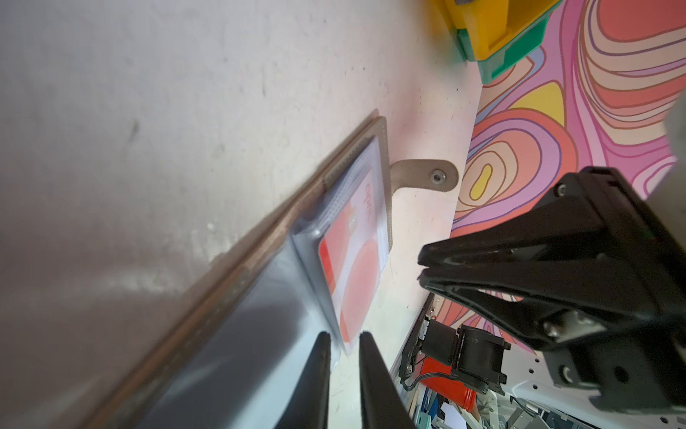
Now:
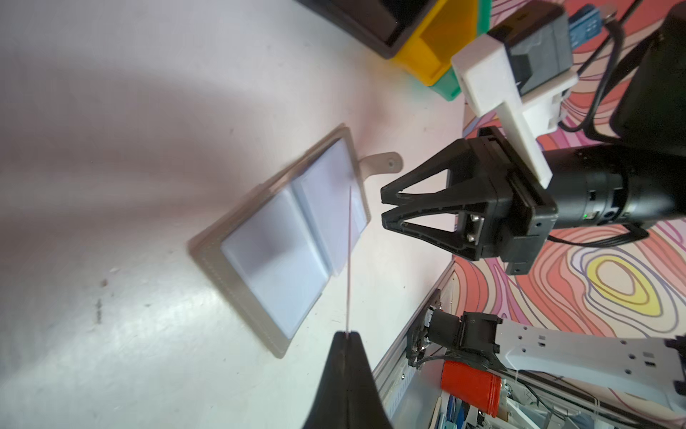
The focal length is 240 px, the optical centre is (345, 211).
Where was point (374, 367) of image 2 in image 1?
hidden
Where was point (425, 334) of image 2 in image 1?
[419, 347]
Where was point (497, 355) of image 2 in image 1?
[502, 385]
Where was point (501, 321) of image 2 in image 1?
[508, 346]
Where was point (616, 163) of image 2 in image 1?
moved
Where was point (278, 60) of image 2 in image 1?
out of view
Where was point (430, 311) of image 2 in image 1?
[426, 322]
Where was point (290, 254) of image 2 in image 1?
[283, 353]
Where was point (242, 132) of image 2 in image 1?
[174, 132]
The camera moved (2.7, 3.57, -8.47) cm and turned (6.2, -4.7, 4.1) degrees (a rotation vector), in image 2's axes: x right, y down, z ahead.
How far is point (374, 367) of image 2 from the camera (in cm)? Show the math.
In image 1: hidden, so can't triangulate
Depth ≈ 34.1 cm
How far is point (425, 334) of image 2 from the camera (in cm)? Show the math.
In image 1: (419, 347)
Lens distortion: small, but non-square pixels can throw off triangulation
Depth ≈ 48.4 cm
